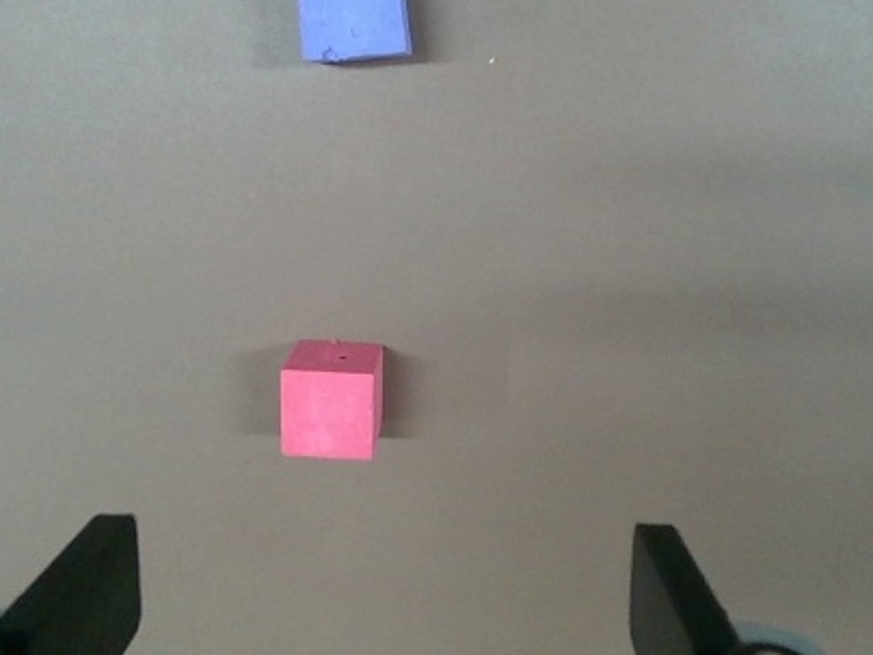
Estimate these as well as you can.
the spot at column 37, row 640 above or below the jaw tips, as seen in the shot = below
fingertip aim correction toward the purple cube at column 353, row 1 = left: 4.0 centimetres; up: 17.9 centimetres
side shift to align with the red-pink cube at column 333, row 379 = left: 5.7 centimetres
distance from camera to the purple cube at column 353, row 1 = 48.4 centimetres
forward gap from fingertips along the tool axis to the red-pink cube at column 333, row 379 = 36.4 centimetres
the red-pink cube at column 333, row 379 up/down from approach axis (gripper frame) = down: 4.9 centimetres
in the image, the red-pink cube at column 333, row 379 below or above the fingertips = above
